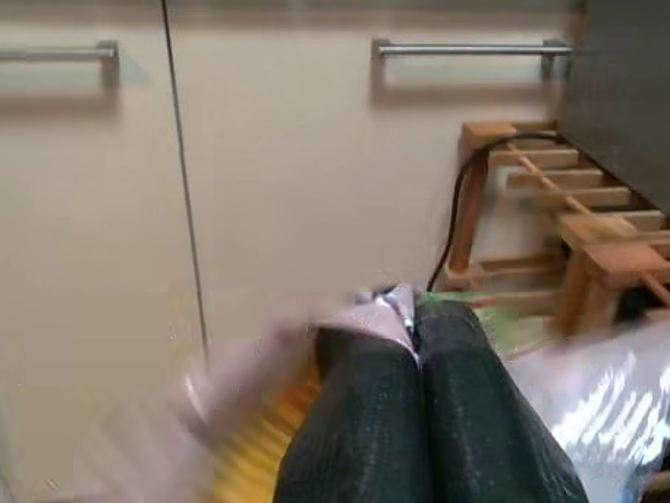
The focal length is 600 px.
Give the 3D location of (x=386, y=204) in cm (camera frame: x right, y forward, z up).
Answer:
(5.6, 63.7, 5.0)

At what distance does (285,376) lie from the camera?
0.10 meters

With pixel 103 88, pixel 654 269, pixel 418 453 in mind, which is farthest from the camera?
pixel 103 88

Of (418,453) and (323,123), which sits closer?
(418,453)

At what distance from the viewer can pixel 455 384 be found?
0.07 meters

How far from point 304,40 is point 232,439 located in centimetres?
47.6

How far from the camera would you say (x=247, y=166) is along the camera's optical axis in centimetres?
58.3

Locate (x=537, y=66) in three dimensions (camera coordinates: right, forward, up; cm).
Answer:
(20.4, 59.4, 18.6)

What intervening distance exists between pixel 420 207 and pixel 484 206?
0.251ft

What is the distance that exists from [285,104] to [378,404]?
516 mm

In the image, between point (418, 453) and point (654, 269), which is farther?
point (654, 269)

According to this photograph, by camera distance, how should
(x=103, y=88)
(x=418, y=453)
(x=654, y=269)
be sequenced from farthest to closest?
(x=103, y=88), (x=654, y=269), (x=418, y=453)

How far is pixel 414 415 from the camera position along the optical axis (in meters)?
0.07

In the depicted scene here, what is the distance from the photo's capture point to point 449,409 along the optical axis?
0.07 metres

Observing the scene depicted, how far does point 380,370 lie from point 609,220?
0.42 m

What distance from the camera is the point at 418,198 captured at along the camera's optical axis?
641 millimetres

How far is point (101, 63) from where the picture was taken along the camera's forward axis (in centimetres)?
51.1

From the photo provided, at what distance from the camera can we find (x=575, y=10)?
568mm

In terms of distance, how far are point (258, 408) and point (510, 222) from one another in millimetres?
626

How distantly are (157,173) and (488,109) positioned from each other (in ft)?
1.09

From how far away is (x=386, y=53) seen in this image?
0.54 m

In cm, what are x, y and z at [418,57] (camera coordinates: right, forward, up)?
(7.9, 56.1, 18.2)

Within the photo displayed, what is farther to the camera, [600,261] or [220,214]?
[220,214]
